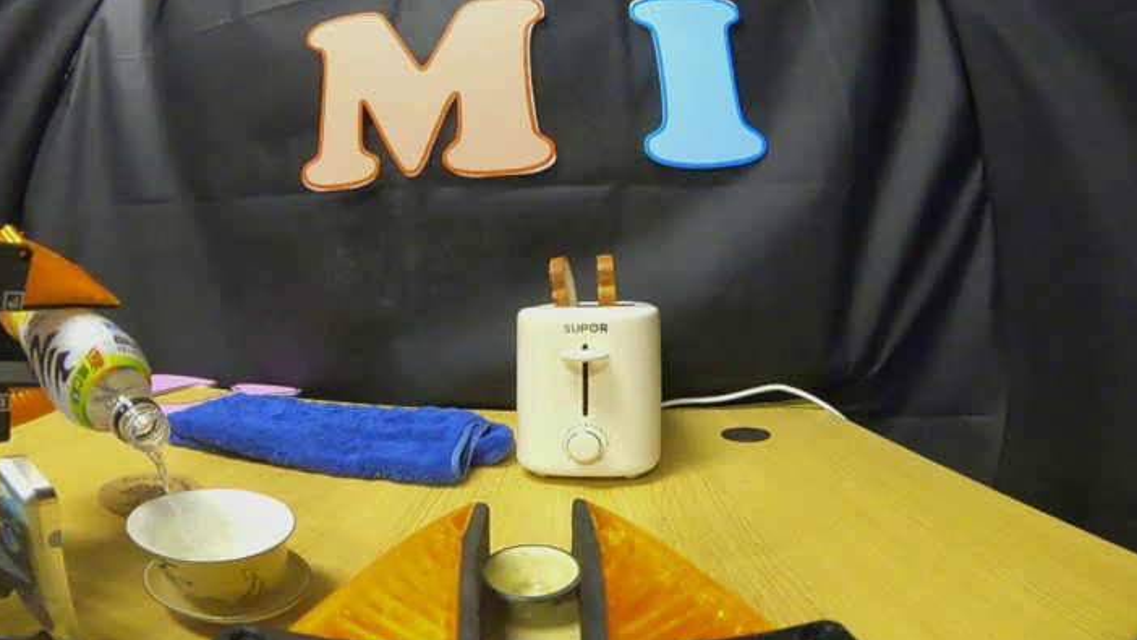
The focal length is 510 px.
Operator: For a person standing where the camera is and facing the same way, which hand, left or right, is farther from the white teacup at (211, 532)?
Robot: right
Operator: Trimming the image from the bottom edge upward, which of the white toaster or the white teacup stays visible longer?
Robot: the white toaster
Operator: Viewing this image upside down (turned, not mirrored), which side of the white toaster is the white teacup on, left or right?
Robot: right
